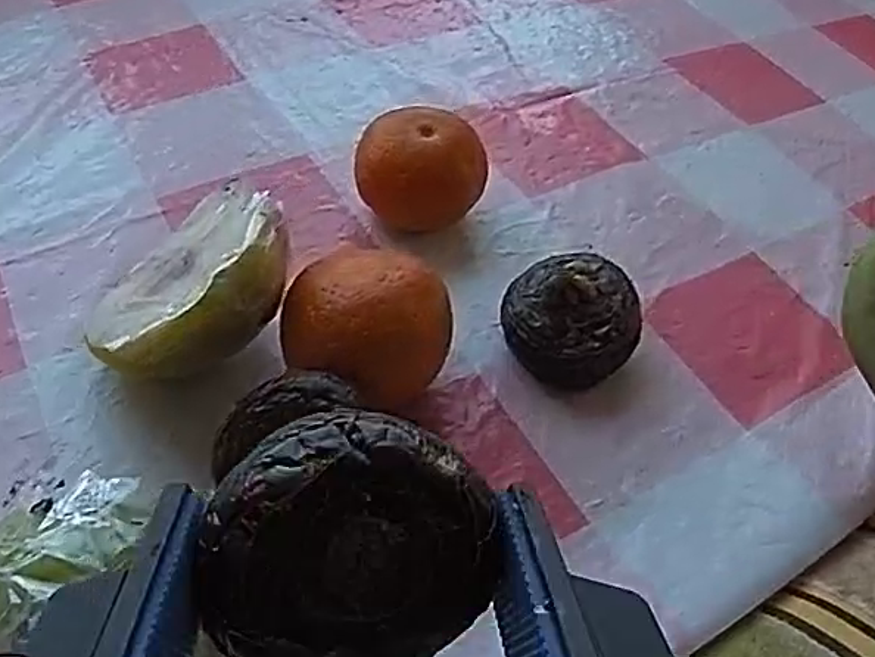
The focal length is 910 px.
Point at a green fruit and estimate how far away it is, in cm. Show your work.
Location: (204, 290)
Edge pixels: (121, 371), (281, 217)
Size in pixels = sqrt((281 - 121)^2 + (371 - 217)^2) = 222 px
Real size ≈ 5.5 cm
Distance from the camera = focal length * real size / size in pixels = 910 * 5.5 / 222 = 22.5 cm
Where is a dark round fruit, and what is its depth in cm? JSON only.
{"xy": [351, 544], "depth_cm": 10.9}
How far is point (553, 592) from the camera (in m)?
0.093
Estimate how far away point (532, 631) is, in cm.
9.1
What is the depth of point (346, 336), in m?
0.215
